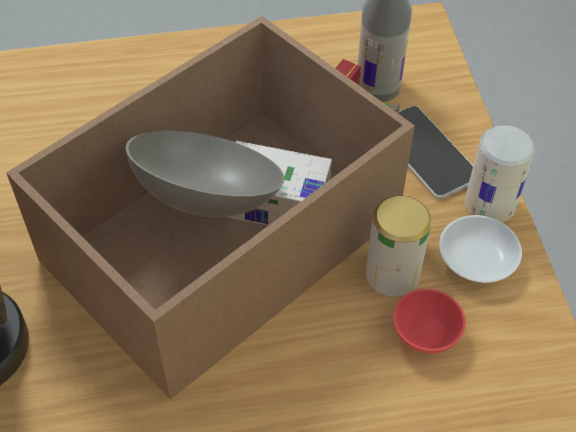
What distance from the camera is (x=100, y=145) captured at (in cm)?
108.0

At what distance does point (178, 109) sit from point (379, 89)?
1.003 feet

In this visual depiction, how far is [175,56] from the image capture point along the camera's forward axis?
4.488 feet

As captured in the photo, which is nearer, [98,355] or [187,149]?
[98,355]

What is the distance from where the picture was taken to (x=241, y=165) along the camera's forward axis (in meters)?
1.140

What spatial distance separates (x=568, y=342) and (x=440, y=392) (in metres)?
0.169

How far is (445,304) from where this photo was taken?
1086 mm

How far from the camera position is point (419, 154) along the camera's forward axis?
1242 mm

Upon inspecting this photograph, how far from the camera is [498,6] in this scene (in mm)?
2563

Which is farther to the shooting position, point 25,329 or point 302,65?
point 302,65

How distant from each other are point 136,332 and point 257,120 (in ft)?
1.386

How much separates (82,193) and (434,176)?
0.456m

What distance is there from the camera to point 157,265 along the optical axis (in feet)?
3.730

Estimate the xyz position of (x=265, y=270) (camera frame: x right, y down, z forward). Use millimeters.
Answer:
(-24, 60, 1005)

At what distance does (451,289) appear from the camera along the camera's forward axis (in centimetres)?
112.1

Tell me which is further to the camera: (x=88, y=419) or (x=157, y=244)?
(x=157, y=244)

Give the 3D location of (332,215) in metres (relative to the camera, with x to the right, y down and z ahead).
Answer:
(0.051, -0.001, 1.042)
